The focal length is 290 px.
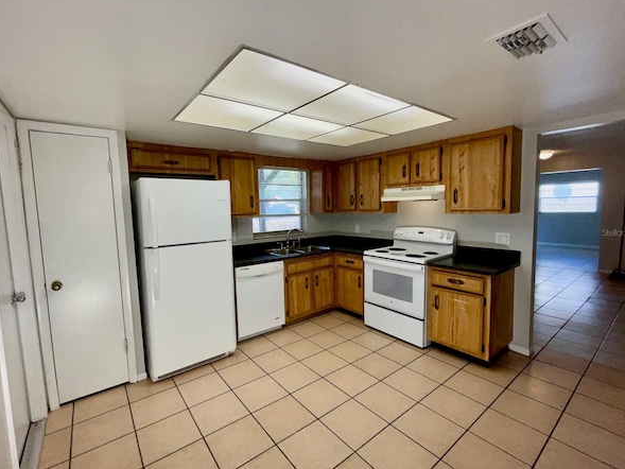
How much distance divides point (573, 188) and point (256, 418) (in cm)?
998

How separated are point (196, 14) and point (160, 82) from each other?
2.15ft

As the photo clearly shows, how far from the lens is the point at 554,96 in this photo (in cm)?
190

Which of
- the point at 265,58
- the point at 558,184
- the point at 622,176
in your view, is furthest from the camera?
the point at 558,184

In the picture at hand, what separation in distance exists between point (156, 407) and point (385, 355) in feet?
6.70

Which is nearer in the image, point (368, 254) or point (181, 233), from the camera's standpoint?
point (181, 233)

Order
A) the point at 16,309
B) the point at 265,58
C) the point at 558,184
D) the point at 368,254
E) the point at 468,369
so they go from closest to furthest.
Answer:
the point at 265,58
the point at 16,309
the point at 468,369
the point at 368,254
the point at 558,184

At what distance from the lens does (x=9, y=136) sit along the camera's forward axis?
1.87 m

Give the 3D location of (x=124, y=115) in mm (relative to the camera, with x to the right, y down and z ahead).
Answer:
(-1317, -835, 1974)

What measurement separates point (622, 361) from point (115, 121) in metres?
4.77

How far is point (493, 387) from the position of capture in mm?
2385

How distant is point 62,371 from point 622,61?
4.00 m

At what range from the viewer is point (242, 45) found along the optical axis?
1.19m

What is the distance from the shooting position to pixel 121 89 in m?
1.57

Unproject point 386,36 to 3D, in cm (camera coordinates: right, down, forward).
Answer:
(30, -80, 117)

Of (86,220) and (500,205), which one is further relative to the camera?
(500,205)

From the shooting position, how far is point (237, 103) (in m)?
1.98

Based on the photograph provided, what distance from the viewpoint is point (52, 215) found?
2078mm

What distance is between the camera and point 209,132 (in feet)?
8.15

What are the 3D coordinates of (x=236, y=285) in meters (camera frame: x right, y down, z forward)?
(-0.83, 0.55, 3.10)

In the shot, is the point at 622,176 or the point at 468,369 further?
the point at 622,176

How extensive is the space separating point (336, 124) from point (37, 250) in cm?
252

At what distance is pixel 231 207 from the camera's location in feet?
10.8
